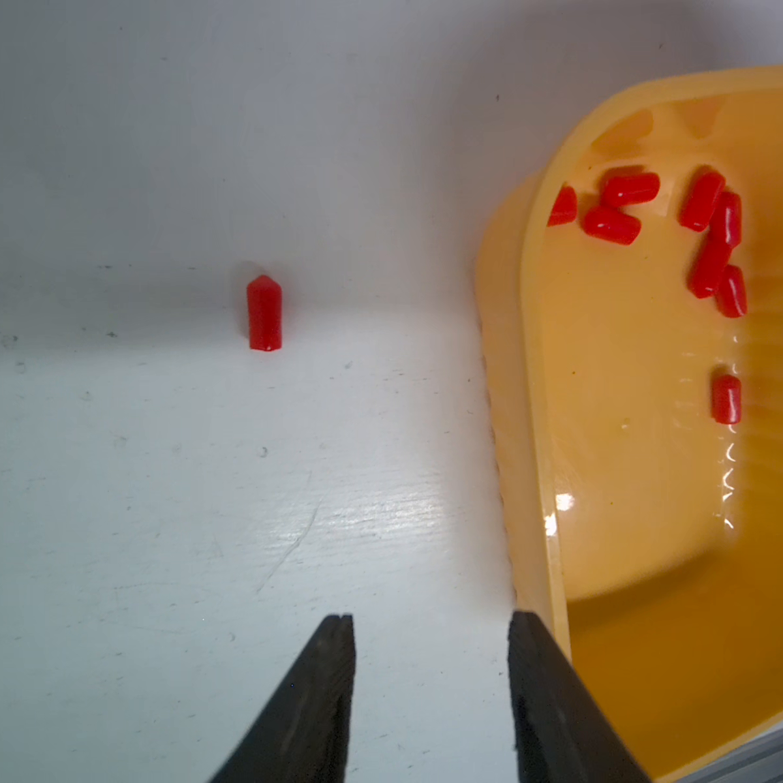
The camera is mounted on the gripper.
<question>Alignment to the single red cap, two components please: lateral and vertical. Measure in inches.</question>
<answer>left 2.4 inches / up 1.6 inches</answer>
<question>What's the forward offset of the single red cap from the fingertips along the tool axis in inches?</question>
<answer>3.4 inches</answer>
